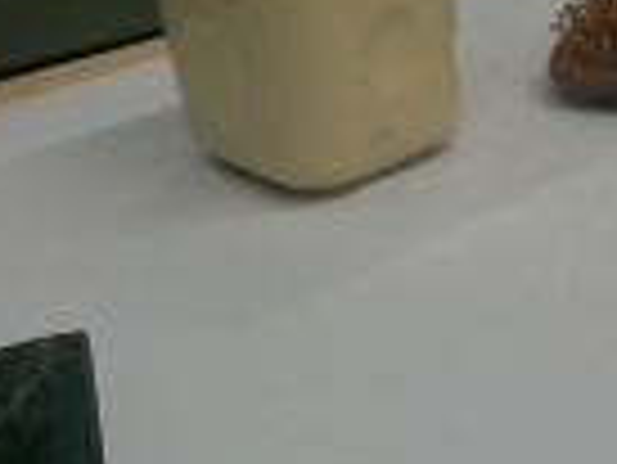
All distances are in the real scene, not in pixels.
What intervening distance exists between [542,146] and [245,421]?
183 millimetres

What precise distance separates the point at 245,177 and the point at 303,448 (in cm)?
16.2

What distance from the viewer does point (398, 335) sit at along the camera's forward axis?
269 millimetres

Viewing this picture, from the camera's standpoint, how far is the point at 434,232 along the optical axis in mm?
320

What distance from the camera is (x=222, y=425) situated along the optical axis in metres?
0.243

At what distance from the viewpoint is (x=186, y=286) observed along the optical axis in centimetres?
30.8

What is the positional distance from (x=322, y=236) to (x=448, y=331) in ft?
0.235

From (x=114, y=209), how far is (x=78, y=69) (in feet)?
0.791

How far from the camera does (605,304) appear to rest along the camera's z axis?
269mm

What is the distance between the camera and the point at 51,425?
86mm

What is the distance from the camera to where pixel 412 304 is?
0.282 m

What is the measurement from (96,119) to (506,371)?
258 mm

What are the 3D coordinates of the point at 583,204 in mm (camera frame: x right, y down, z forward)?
(93, -10, 325)

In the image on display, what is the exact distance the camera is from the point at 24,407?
0.083m

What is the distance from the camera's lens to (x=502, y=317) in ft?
0.885

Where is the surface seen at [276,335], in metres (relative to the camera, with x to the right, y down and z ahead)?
(-0.008, 0.029, 0.277)

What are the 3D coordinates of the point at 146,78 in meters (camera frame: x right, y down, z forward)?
(-0.073, -0.070, 0.493)

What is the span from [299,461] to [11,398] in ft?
0.499
